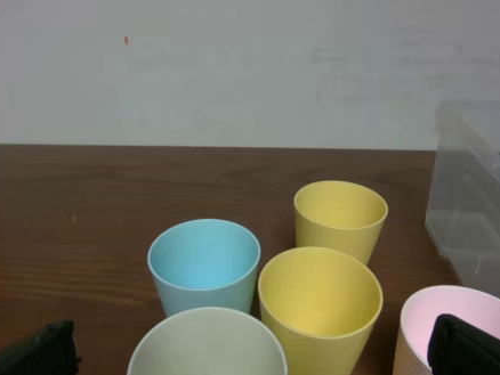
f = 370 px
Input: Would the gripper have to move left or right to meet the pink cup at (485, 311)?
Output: It's right for the pink cup at (485, 311).
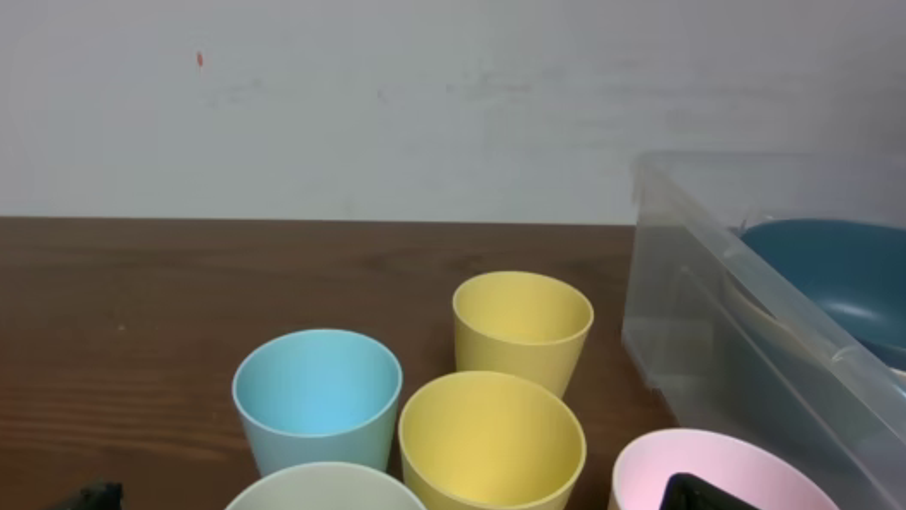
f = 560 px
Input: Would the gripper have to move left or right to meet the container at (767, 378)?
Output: It's right for the container at (767, 378).
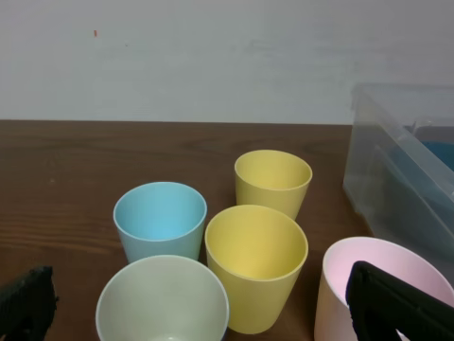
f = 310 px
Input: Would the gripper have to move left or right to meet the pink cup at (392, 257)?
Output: It's right for the pink cup at (392, 257).
